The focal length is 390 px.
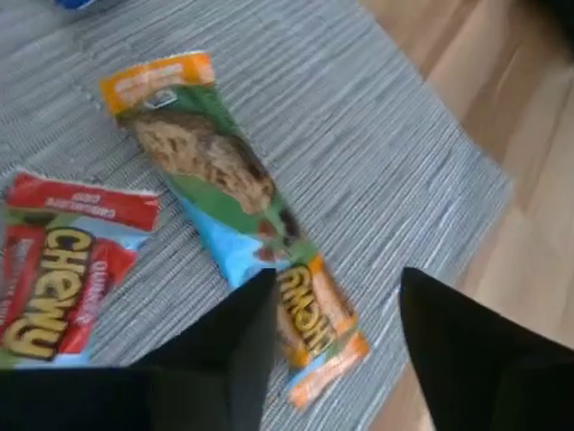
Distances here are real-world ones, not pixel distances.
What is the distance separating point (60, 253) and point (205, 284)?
0.051 meters

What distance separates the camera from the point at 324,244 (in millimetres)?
166

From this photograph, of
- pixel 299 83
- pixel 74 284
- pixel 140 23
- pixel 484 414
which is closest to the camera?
pixel 484 414

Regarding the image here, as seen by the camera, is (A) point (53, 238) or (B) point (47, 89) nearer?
(A) point (53, 238)

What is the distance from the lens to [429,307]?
8.1 cm

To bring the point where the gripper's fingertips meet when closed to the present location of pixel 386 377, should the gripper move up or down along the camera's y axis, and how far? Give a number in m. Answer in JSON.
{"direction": "down", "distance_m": 0.051}

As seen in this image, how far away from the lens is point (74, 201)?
11.2 cm

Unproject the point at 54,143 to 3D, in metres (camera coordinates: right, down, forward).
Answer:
(-0.076, -0.024, 0.129)

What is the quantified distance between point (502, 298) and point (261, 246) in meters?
0.149

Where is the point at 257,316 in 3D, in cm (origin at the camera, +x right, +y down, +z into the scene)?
(-0.6, 2.0, 7.7)

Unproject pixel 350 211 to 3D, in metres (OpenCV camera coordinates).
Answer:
(0.029, -0.002, 0.175)

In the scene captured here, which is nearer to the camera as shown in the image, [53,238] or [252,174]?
[53,238]

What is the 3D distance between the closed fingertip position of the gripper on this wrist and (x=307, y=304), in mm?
32

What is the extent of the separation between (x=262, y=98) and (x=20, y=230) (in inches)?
4.08

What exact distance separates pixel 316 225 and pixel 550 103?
0.221m

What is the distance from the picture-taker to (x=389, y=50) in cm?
21.0

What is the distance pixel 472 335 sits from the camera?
6.5cm

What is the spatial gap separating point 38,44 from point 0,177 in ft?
0.159

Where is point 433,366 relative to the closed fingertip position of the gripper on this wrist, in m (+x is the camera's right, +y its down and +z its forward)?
(0.017, 0.013, -0.028)

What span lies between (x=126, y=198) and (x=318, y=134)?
0.093m

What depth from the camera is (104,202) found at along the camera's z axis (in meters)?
0.114

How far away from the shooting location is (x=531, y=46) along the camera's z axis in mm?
275

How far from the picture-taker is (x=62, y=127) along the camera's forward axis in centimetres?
13.1

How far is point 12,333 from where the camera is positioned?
9.4 centimetres

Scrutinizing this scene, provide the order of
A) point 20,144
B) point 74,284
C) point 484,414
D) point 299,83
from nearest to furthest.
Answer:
point 484,414
point 74,284
point 20,144
point 299,83

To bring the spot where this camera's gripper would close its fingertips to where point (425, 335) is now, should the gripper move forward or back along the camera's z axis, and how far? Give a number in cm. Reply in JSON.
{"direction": "back", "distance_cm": 2.5}

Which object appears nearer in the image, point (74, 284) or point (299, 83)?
point (74, 284)
